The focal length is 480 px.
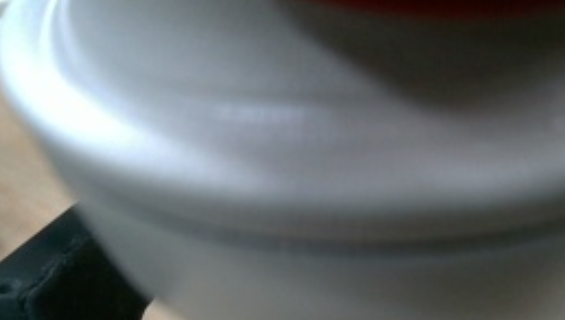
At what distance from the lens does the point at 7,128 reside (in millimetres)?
294

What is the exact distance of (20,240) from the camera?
22.3 centimetres

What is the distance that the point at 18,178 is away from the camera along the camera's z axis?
0.841ft

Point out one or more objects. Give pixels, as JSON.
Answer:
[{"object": "cup", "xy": [384, 200]}]

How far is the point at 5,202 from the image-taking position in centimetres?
24.5
